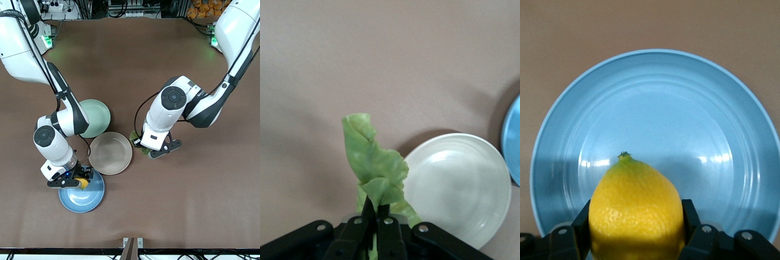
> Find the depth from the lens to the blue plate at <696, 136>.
180 mm
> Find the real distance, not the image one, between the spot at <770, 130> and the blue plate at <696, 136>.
56 mm
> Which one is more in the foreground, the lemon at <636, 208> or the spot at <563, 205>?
the lemon at <636, 208>
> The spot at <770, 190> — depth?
151 mm
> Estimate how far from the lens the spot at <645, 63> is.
187 mm
